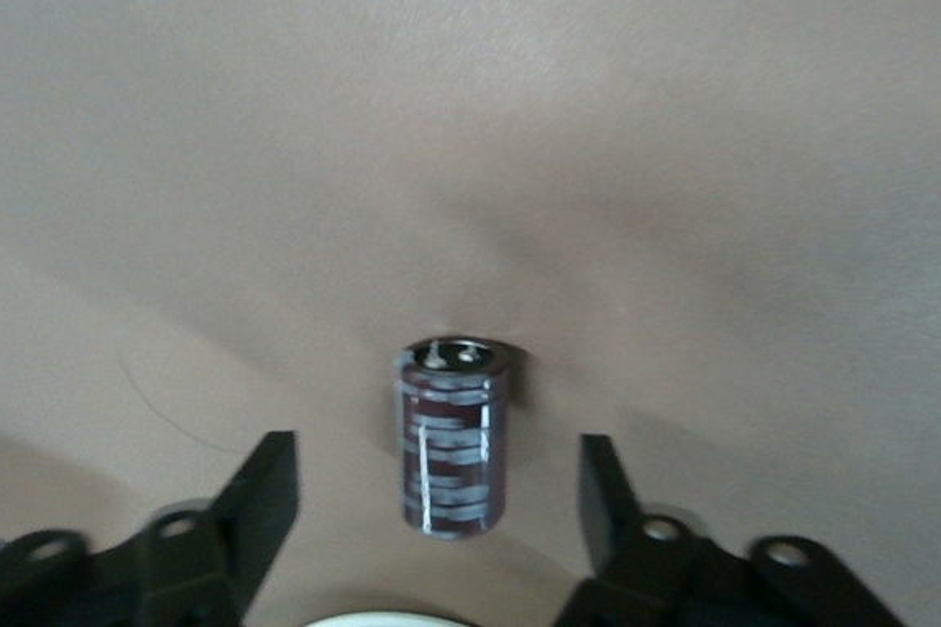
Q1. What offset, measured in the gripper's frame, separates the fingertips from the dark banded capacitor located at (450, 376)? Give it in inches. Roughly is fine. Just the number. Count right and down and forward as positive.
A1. (+0, -1, +0)

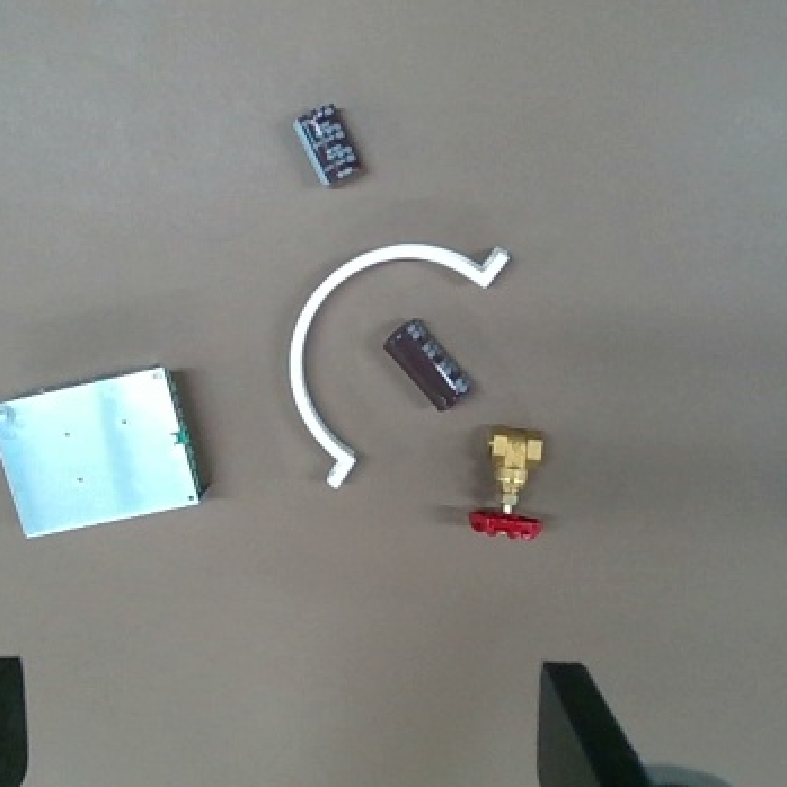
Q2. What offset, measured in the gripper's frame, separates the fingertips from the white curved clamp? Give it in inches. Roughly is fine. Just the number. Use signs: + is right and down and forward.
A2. (+4, -4, +17)

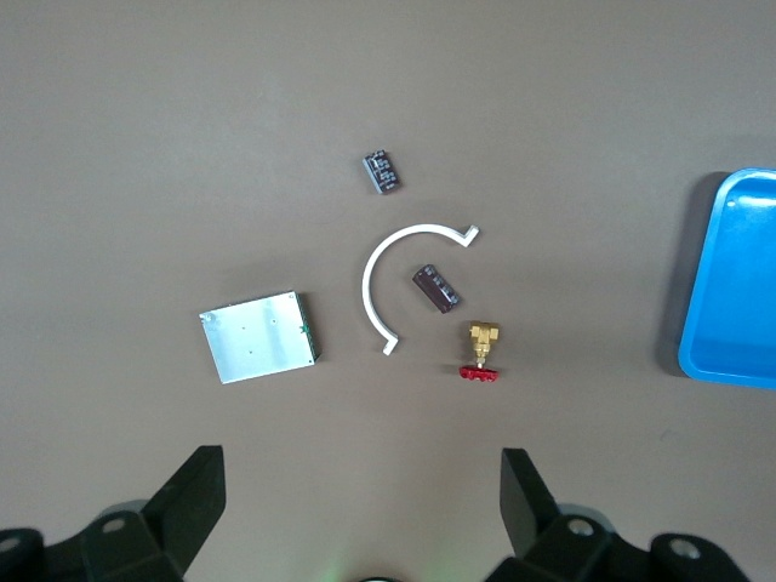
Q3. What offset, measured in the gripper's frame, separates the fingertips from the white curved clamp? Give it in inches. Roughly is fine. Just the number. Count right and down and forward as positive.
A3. (+4, -4, +17)

